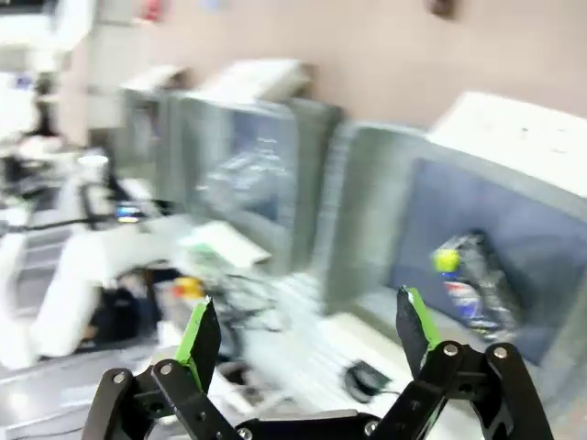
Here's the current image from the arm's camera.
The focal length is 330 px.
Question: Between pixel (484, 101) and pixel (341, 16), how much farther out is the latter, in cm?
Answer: About 11.0 cm further away.

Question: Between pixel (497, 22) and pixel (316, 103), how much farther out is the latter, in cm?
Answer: About 15.0 cm further away.

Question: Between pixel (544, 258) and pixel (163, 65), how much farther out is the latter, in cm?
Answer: About 40.0 cm further away.

